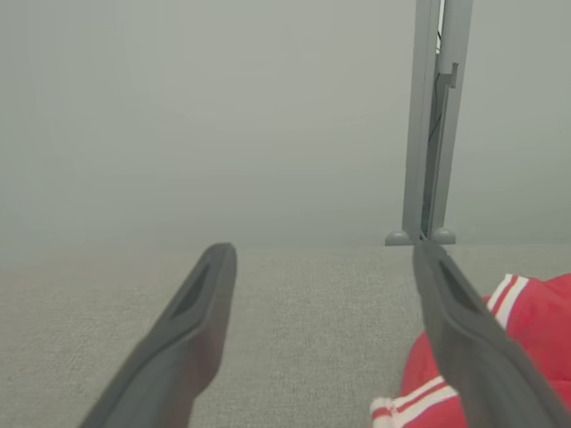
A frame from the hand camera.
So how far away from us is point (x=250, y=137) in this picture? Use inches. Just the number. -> 26.7
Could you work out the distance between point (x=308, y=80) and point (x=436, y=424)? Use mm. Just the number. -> 528
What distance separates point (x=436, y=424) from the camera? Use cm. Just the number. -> 19.2
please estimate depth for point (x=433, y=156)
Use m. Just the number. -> 0.672
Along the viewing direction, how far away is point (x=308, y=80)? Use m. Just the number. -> 0.636
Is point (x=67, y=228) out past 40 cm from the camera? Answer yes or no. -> Yes.
